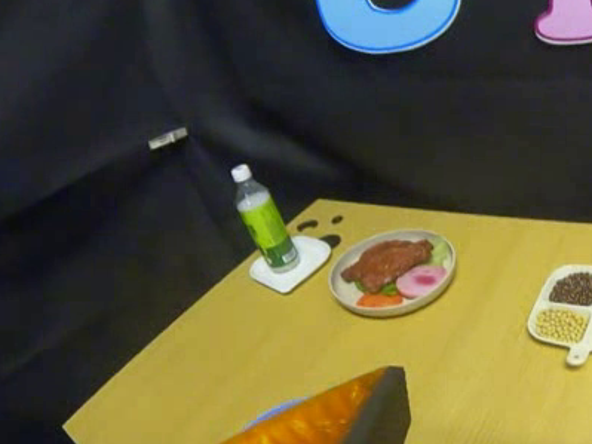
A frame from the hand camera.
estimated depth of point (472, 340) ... 0.58 m.
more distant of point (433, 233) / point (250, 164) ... Point (250, 164).
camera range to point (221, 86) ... 1.20 m.
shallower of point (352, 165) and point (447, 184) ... Point (447, 184).
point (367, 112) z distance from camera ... 0.95 m.
